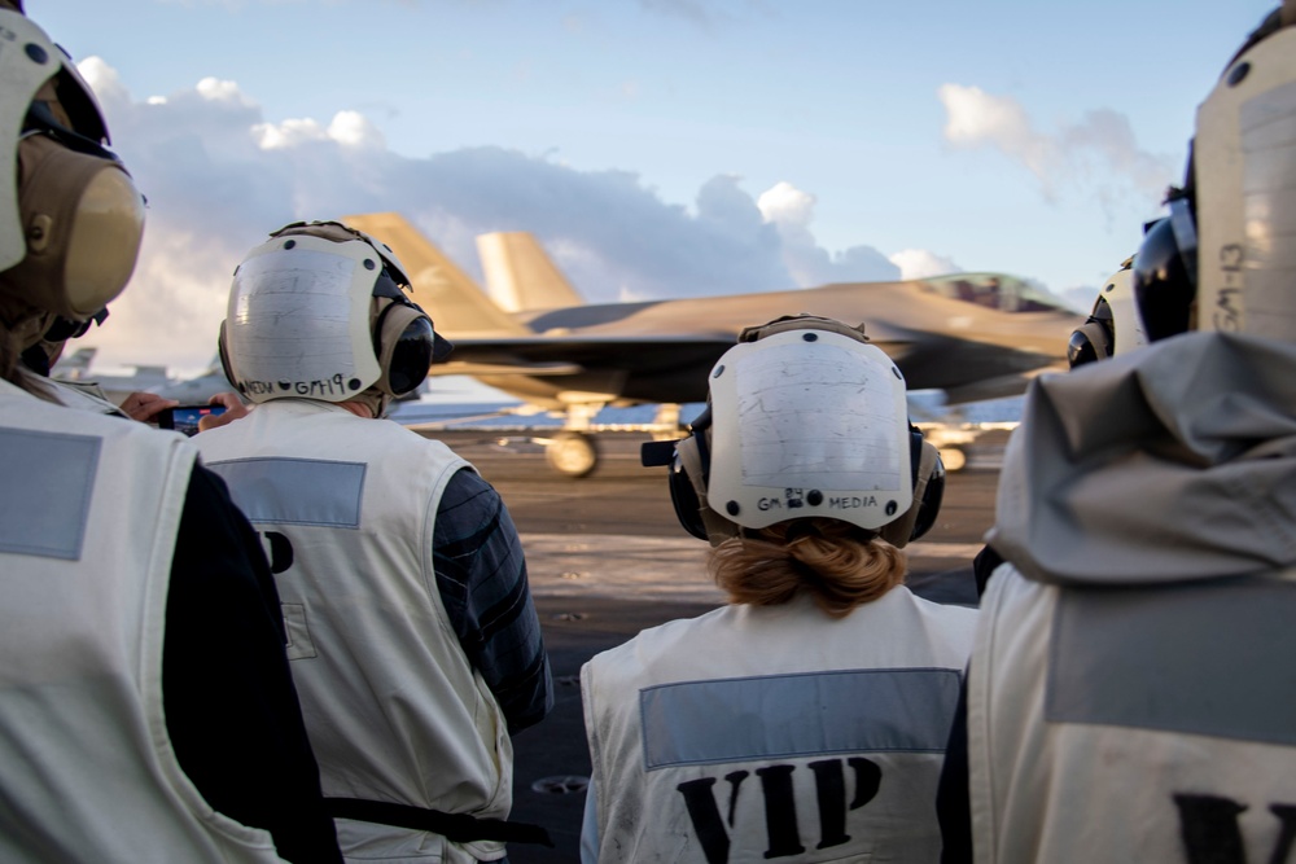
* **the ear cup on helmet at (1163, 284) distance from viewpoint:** 1.22 m.
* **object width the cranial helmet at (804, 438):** 0.20 m.
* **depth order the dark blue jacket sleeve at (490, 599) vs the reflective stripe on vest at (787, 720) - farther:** The dark blue jacket sleeve.
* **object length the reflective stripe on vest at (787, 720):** 0.29 m.
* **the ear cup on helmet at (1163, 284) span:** 0.10 m.
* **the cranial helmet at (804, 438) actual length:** 0.29 m.
